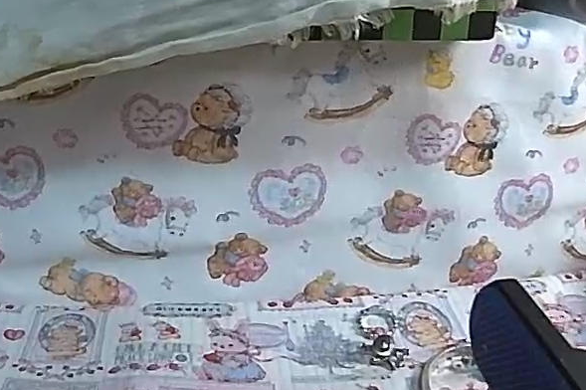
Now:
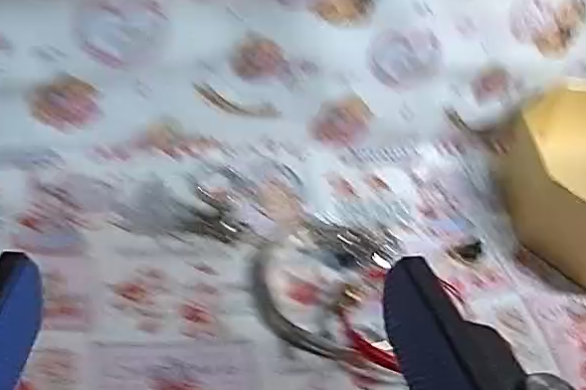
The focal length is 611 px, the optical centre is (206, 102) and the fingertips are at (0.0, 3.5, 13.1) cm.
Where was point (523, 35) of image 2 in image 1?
out of view
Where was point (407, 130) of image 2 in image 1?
[532, 265]
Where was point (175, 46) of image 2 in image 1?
[333, 205]
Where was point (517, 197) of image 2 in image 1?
out of view
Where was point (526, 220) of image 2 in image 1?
out of view
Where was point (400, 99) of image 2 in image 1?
[524, 239]
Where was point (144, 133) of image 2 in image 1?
[308, 286]
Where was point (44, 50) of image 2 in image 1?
[222, 212]
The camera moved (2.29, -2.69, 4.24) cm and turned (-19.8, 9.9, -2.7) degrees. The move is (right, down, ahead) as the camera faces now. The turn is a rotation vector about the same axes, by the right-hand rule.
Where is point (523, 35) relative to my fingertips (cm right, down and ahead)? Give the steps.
In image 1: out of view, so can't triangulate
Depth by eye ≈ 28.0 cm
Right of the camera ≈ 16.2 cm
Down from the camera ≈ -3.4 cm
From the fingertips = (right, down, depth) − fingertips = (16.2, -3.4, 28.0) − (0.0, 3.5, 13.1) = (16.2, -6.9, 14.9) cm
Between the fingers? no
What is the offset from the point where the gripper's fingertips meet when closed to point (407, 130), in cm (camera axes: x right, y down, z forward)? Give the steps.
In image 1: (532, 265)
Lens distortion: too large to triangulate
Depth by eye ≈ 29.9 cm
Right of the camera ≈ 10.2 cm
Down from the camera ≈ 1.4 cm
From the fingertips = (right, down, depth) − fingertips = (10.2, 1.4, 29.9) − (0.0, 3.5, 13.1) = (10.2, -2.1, 16.8) cm
Between the fingers? no
